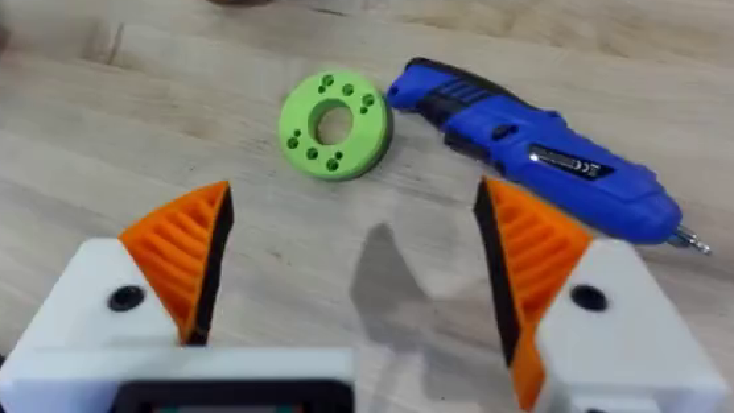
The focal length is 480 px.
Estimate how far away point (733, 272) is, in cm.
30.6
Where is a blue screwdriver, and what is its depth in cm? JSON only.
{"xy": [514, 135], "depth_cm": 31.9}
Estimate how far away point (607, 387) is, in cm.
9.8
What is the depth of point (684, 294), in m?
0.311
